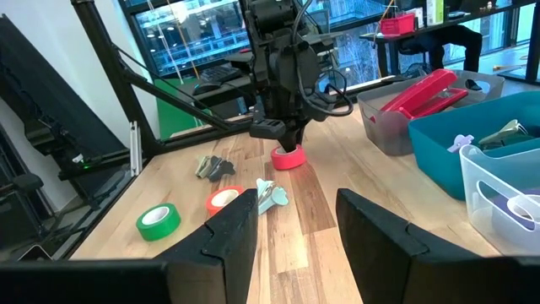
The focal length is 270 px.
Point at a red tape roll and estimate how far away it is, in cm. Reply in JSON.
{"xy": [285, 160], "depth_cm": 49.8}
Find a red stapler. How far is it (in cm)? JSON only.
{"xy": [428, 97], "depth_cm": 47.5}
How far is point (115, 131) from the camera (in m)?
3.433
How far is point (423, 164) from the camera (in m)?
0.385
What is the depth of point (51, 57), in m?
2.817
